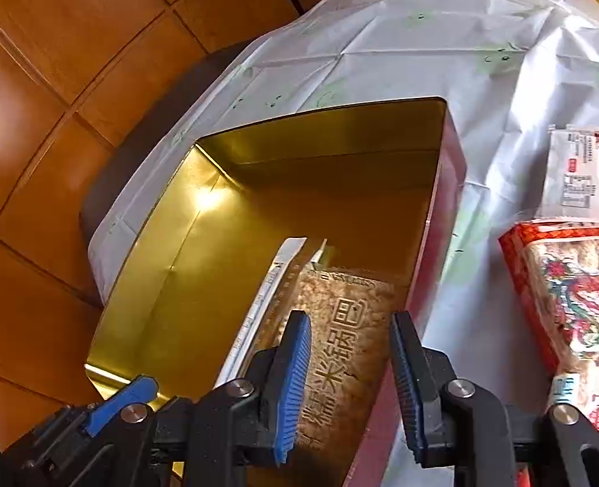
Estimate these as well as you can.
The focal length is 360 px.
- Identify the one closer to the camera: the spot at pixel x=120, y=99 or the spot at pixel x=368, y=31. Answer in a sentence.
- Between the spot at pixel x=120, y=99 and the spot at pixel x=368, y=31, the one that comes first in depth is the spot at pixel x=368, y=31.
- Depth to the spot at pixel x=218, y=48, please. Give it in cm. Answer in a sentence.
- From the viewpoint of this photo, the spot at pixel x=218, y=48 is 92.3 cm away.
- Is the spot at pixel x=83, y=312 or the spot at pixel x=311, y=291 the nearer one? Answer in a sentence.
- Comparing the spot at pixel x=83, y=312 and the spot at pixel x=311, y=291, the smaller distance from the camera belongs to the spot at pixel x=311, y=291.
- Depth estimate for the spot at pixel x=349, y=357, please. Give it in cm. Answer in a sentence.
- The z-distance from the camera to the spot at pixel x=349, y=357 is 17.5 cm.
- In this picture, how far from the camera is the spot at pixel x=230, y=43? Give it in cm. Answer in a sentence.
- From the viewpoint of this photo, the spot at pixel x=230, y=43 is 94.0 cm away.
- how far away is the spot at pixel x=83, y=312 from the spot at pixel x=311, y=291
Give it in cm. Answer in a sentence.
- The vector from the spot at pixel x=311, y=291 to the spot at pixel x=83, y=312 has a length of 93.6 cm.
